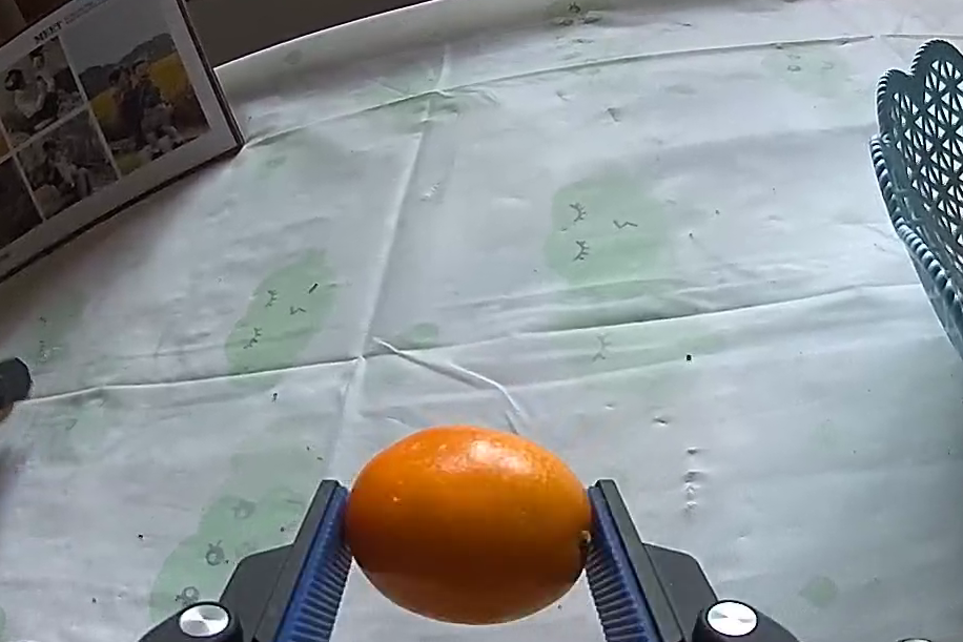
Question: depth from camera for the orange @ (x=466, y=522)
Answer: 10 centimeters

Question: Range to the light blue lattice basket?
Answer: 15 centimeters

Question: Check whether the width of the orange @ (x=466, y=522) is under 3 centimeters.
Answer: no

